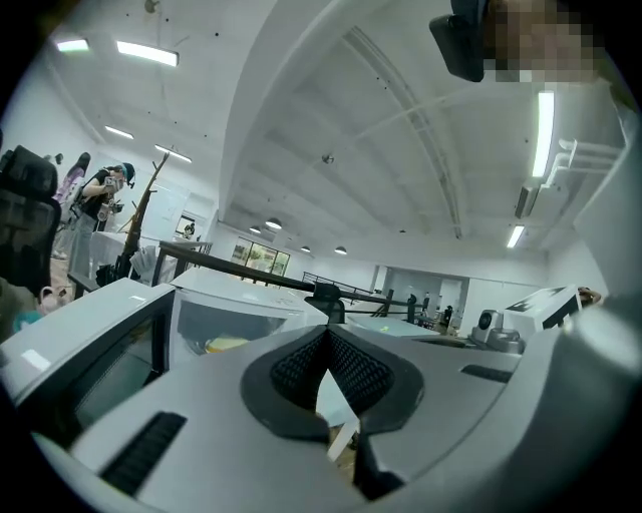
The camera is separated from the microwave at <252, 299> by 0.36 m.
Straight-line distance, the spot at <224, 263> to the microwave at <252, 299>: 0.74 m.
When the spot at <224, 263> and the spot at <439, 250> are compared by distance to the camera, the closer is the spot at <224, 263>.
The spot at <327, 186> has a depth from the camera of 3.58 m.
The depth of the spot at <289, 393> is 0.06 m.
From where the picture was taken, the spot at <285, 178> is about 3.64 m away.
